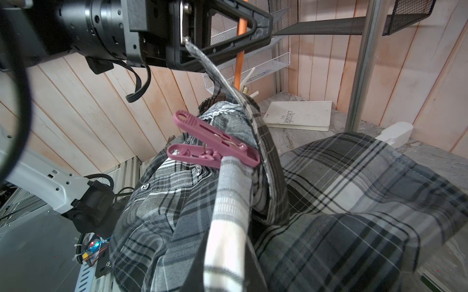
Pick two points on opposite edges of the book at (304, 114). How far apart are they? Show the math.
True span: about 22.2 cm
Edges: (266, 112), (330, 116)
Span in pixels = sqrt((330 - 266)^2 + (116 - 112)^2) = 64 px
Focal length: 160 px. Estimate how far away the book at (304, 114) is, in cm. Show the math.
Distance from the camera = focal length * true span / span in pixels = 160 * 22.2 / 64 = 55.5 cm
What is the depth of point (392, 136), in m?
0.385
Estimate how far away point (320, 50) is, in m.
0.585
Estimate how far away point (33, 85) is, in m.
0.488
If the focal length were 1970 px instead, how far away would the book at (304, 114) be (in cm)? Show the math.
Distance from the camera = focal length * true span / span in pixels = 1970 * 22.2 / 64 = 683.3 cm
